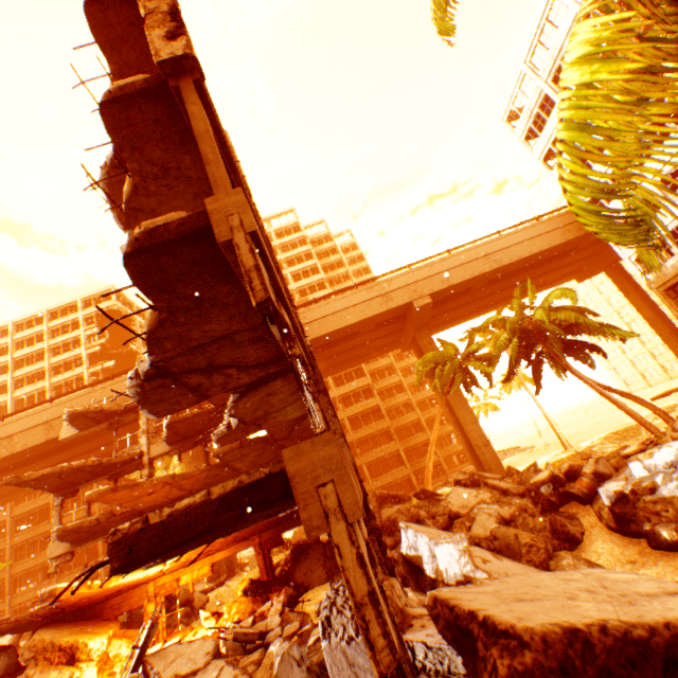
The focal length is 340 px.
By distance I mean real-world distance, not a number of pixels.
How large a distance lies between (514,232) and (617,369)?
61.5m

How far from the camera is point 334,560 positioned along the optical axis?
13070 millimetres

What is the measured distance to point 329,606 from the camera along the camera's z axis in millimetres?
5223

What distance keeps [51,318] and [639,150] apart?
65362mm

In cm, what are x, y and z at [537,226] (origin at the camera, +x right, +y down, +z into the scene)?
(1867, -1060, 3186)

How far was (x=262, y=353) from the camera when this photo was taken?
282 inches

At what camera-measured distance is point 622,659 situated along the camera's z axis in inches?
112

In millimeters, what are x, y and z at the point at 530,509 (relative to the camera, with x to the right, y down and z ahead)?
(6443, 5729, 11422)

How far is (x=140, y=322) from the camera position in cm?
5519

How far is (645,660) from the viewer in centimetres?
284

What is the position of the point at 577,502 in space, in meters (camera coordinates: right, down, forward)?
(7.77, 5.32, 11.02)

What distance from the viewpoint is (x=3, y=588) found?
44812mm

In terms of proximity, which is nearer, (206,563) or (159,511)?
(159,511)

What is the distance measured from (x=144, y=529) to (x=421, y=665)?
159 inches

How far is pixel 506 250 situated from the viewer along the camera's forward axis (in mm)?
31203

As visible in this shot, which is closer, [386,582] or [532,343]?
[386,582]

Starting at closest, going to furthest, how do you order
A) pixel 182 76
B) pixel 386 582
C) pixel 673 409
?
pixel 182 76
pixel 386 582
pixel 673 409

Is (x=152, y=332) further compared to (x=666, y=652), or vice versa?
(x=152, y=332)

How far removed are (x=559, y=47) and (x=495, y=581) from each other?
3597cm

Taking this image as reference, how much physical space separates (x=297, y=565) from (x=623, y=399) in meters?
70.2

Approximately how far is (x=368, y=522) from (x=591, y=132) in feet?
22.1

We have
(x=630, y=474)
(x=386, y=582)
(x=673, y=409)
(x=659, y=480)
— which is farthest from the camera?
(x=673, y=409)

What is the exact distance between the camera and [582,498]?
1072cm
